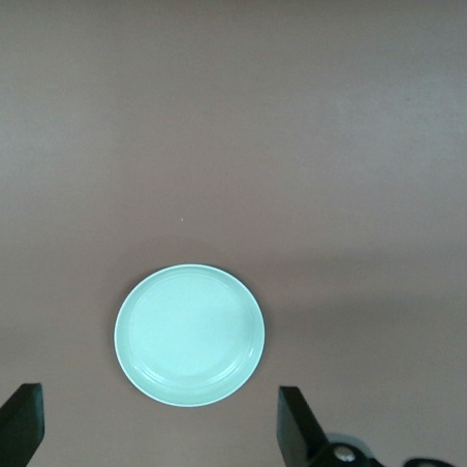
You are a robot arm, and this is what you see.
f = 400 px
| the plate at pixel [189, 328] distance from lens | 54.6 cm |
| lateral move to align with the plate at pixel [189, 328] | right 1.3 cm |
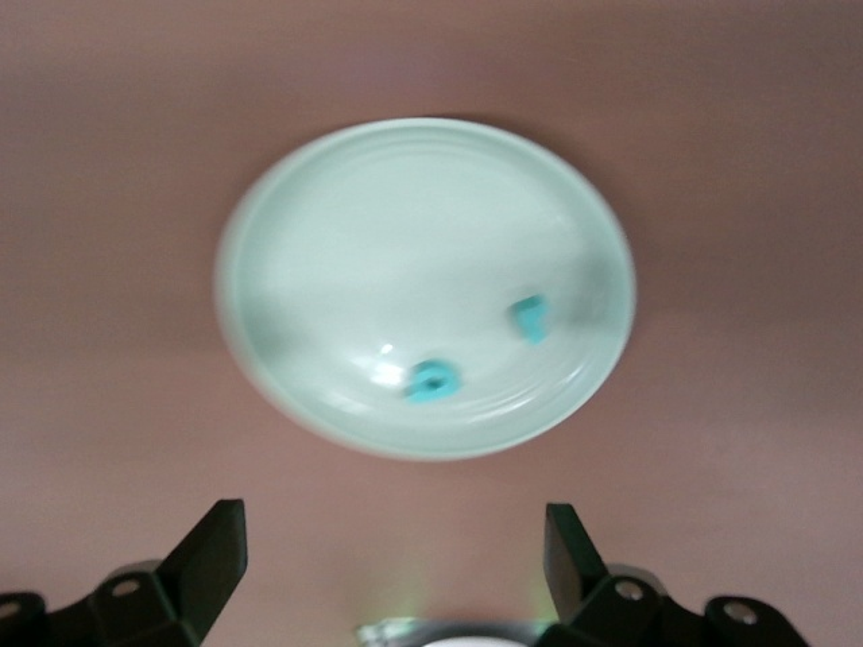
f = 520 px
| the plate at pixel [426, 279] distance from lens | 27.0 cm |
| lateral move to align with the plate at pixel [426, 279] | right 0.8 cm |
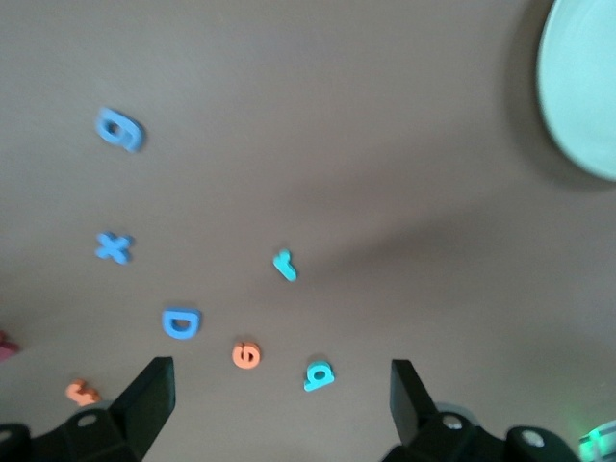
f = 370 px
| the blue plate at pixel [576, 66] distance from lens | 29.6 cm |
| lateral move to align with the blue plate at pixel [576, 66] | right 22.5 cm |
